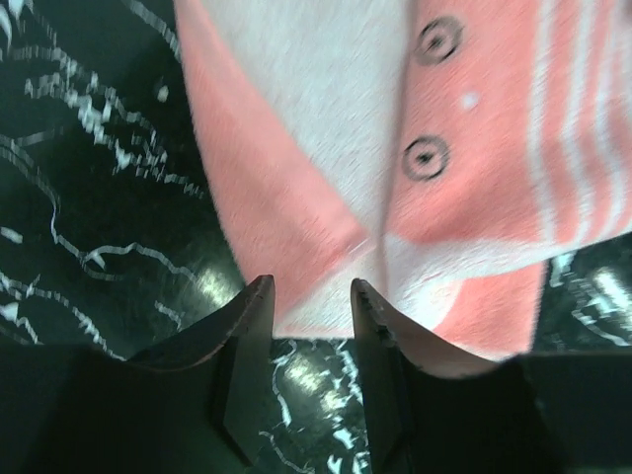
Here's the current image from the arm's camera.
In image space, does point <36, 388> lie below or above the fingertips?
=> below
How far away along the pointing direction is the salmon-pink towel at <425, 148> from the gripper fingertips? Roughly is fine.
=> 3 inches
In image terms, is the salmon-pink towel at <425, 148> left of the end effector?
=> no
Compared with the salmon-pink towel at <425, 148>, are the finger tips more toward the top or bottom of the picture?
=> bottom
